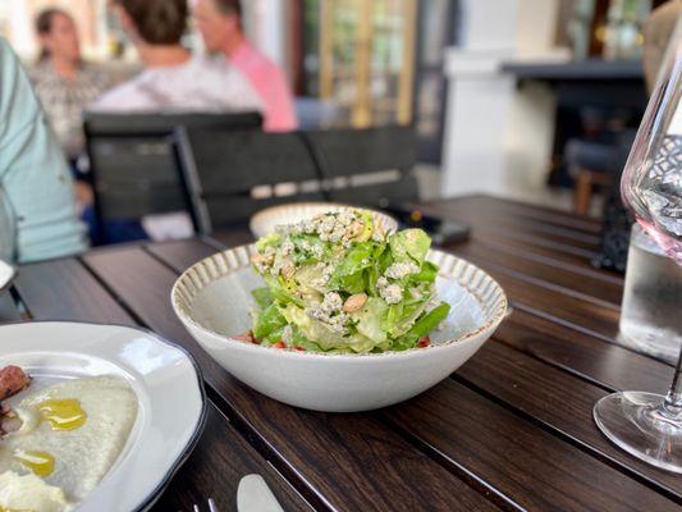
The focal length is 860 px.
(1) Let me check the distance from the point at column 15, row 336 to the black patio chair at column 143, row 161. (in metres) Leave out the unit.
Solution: 1.45
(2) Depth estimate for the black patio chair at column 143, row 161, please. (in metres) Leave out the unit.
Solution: 2.44
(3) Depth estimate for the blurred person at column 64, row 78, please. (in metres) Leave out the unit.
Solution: 4.18
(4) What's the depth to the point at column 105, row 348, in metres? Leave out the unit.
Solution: 1.03
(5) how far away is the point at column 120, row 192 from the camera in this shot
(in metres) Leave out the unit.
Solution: 2.44
